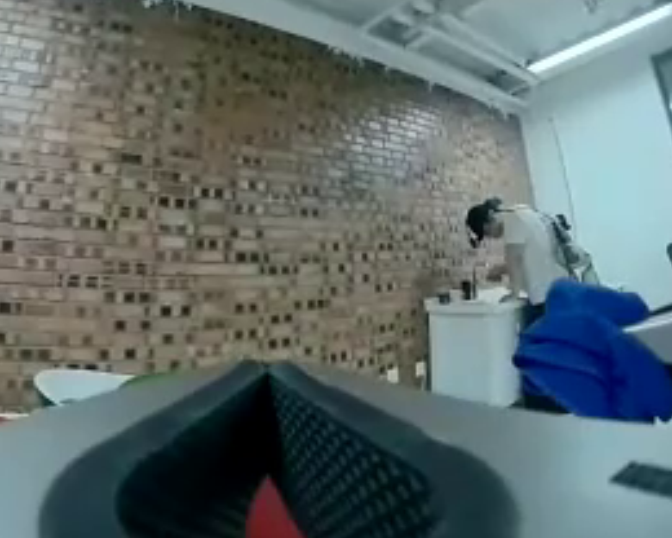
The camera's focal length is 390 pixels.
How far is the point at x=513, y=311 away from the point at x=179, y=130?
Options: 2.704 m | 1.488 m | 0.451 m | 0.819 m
2.704 m

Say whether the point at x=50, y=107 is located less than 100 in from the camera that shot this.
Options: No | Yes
Yes

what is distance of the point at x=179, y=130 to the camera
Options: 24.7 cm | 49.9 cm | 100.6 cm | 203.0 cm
203.0 cm

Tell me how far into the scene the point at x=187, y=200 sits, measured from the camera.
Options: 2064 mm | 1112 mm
2064 mm

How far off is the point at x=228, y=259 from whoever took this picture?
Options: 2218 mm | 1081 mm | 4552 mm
2218 mm

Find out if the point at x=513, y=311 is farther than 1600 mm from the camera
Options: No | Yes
Yes

